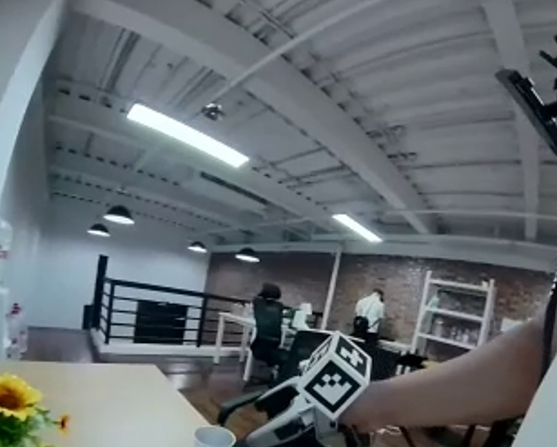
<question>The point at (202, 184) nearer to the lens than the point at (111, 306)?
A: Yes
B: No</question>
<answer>B</answer>
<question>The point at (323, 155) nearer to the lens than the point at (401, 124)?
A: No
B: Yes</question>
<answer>A</answer>
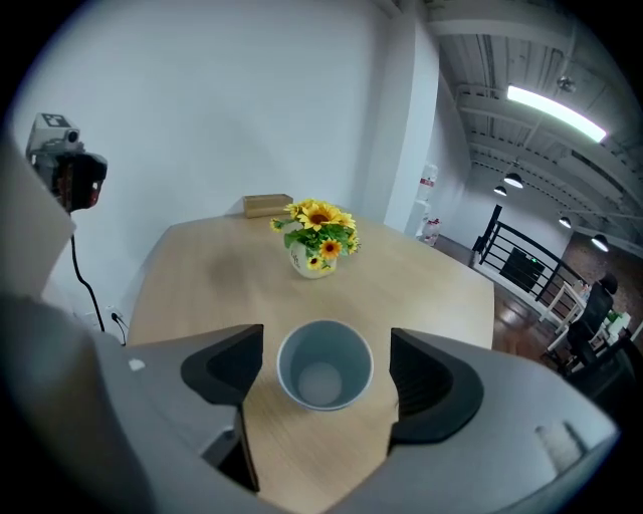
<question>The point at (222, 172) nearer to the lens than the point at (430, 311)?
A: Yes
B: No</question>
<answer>B</answer>
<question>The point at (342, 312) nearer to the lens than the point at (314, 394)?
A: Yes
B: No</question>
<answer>B</answer>
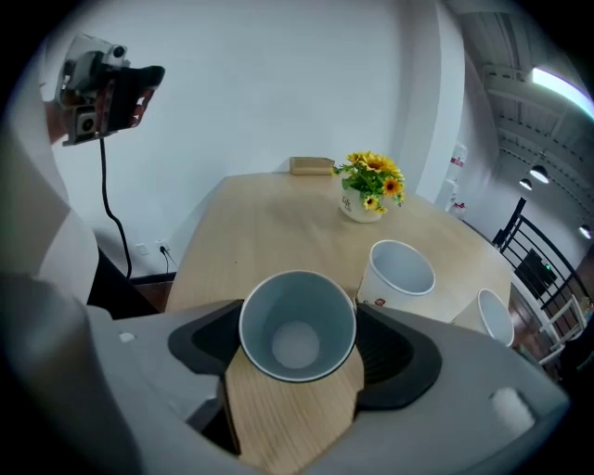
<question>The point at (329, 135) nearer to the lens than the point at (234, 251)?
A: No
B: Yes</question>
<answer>A</answer>
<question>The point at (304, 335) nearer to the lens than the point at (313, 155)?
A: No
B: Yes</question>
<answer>B</answer>
